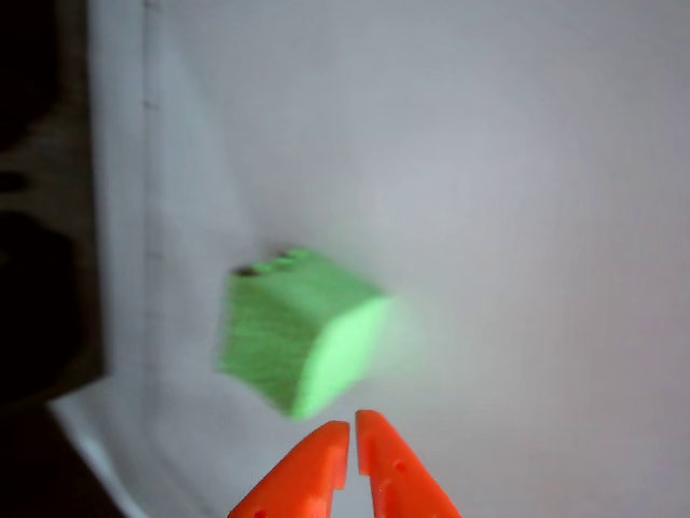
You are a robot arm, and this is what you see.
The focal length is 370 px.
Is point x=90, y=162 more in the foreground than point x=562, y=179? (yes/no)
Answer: no
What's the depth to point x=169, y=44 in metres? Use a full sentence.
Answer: Point x=169, y=44 appears at a camera distance of 0.13 m.
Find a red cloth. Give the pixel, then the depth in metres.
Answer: There isn't a red cloth in this view.
